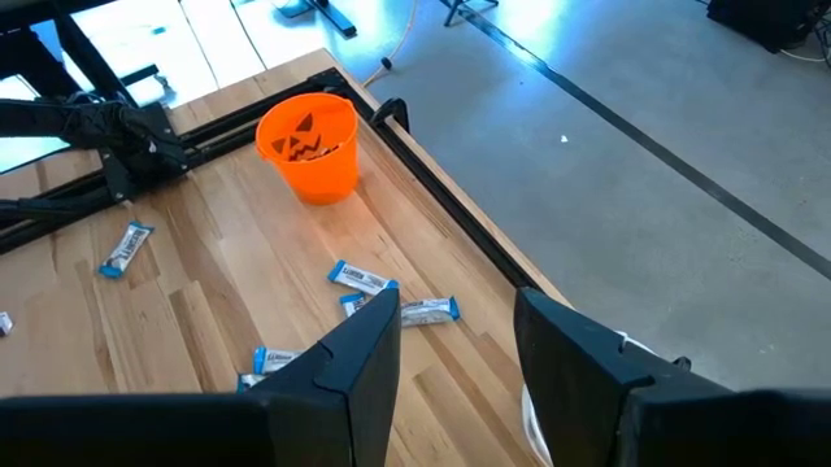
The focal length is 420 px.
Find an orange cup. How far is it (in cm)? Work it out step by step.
Location: (307, 129)
Opposite edges: (307, 94), (307, 201)
Size in the image = 201 - 94 = 107 px
True size ≈ 16.8 cm
Distance from the camera = focal length * true size / size in the image = 420 * 16.8 / 107 = 65.9 cm
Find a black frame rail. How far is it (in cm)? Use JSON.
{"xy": [221, 136], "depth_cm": 76.7}
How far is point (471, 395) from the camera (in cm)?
50.3
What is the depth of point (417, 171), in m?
0.69
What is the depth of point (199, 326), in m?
0.56
